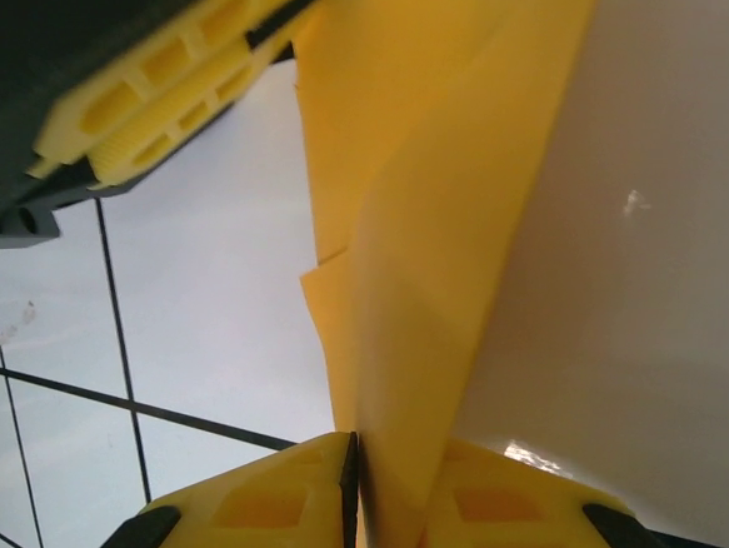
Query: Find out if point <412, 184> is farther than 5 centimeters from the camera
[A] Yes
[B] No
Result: A
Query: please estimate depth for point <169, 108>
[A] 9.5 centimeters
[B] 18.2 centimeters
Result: A
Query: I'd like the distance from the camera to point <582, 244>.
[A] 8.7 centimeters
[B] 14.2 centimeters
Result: A
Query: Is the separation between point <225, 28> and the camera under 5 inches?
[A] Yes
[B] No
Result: A
